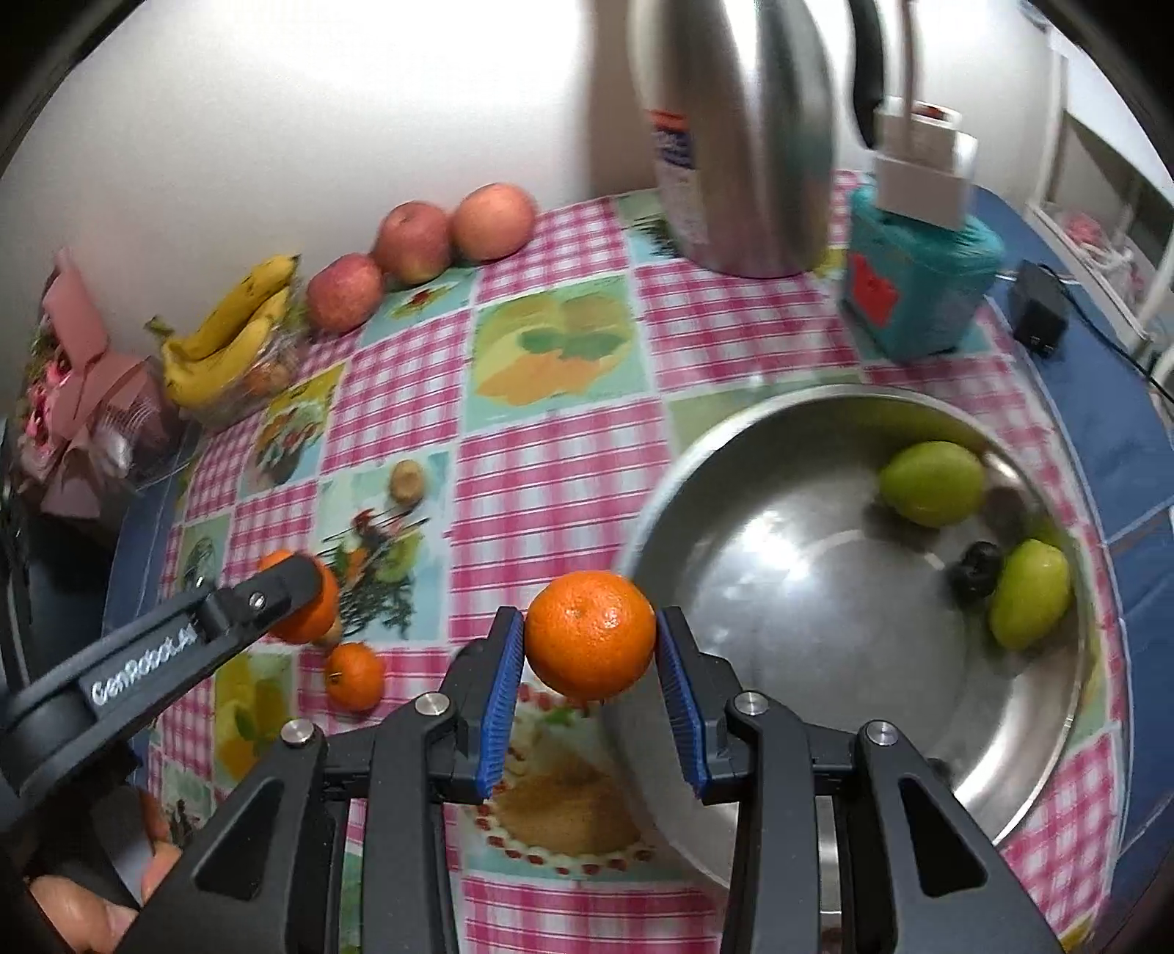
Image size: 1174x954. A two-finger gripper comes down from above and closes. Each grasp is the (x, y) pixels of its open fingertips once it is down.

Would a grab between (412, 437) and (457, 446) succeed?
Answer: No

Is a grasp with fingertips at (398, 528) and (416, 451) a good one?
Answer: Yes

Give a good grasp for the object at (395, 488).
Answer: [[411, 524], [421, 454]]

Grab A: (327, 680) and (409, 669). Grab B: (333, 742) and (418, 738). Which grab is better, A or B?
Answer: A

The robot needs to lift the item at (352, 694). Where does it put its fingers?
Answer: [[363, 729], [368, 626]]

